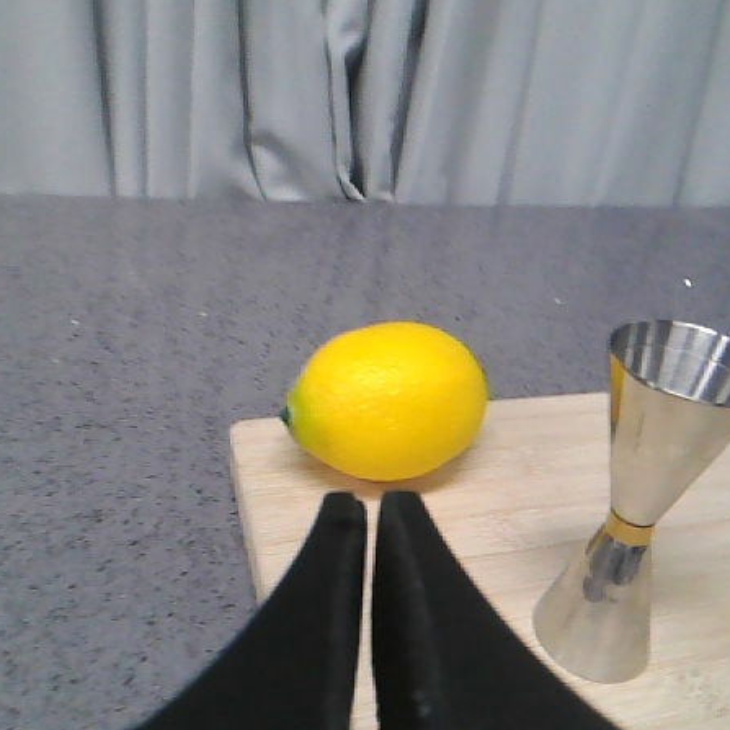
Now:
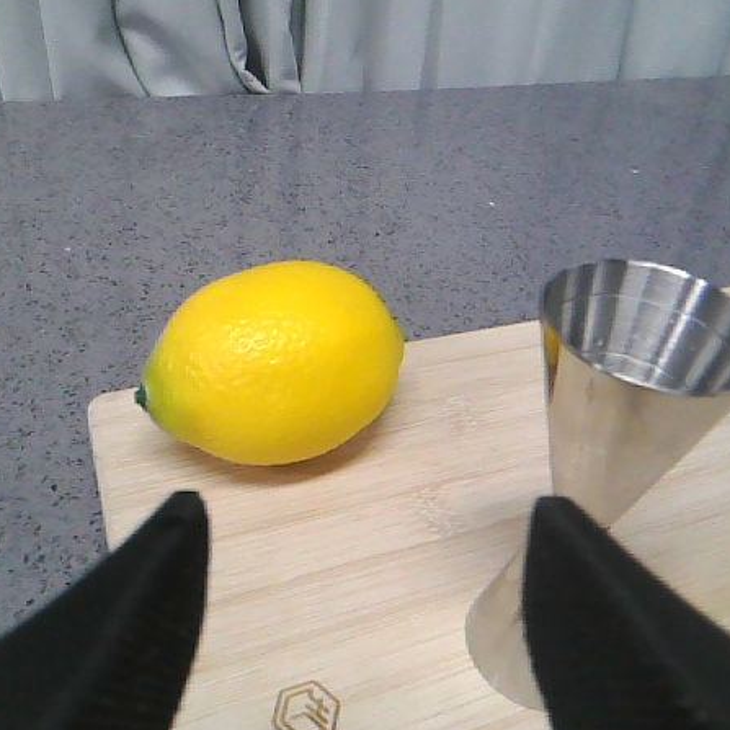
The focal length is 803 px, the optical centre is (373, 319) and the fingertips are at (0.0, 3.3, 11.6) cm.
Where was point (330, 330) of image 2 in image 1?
[436, 373]
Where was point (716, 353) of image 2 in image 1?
out of view
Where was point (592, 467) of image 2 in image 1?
[641, 465]
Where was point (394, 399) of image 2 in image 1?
[476, 443]
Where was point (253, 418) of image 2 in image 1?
[372, 437]
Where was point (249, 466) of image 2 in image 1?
[361, 480]
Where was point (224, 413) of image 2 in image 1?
[350, 431]
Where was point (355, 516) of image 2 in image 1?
[444, 528]
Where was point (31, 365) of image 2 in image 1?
[178, 399]
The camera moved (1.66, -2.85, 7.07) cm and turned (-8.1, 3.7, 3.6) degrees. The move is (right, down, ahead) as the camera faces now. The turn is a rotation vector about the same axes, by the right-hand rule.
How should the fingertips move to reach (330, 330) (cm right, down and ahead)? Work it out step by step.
Match in image 1: (436, 373)
Lens distortion: small
Without the rotation = (436, 373) rotated by (8.1, -3.7, -3.6) degrees = (384, 257)
Shift in y = 257 − 330 = -73 px
Pixels from centre = 257 − 319 = -62 px
Depth = (focal length × move down − pixels from centre × move ahead) / shift = (803 × (-2.85) − (-62) × 7.07) / (-73) = (-2288.55 − (-438.34)) / (-73) = -1850.21 / (-73) = 25.3 cm
Right of the camera = (x − centre x) × depth / focal length = (330 − 373) × 25.3 / 803 = -1.4 cm
Down from the camera = (y − centre y) × depth / focal length = (330 − 319) × 25.3 / 803 = 0.3 cm
Offset = (right, down, depth) − fingertips = (-1.4, 0.3, 25.3) − (0.0, 3.3, 11.6) = (-1.4, -3.0, 13.7) cm
Would the fingertips close on that exact spot? no
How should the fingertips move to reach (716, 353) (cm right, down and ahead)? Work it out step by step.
Match in image 1: out of view, so can't triangulate
Depth ≈ 17.5 cm
Right of the camera = (x − centre x) × depth / focal length = (716 − 373) × 17.5 / 803 = 7.5 cm
Down from the camera = (y − centre y) × depth / focal length = (353 − 319) × 17.5 / 803 = 0.7 cm
Offset = (right, down, depth) − fingertips = (7.5, 0.7, 17.5) − (0.0, 3.3, 11.6) = (7.5, -2.6, 5.9) cm
Would the fingertips close on that exact spot? no
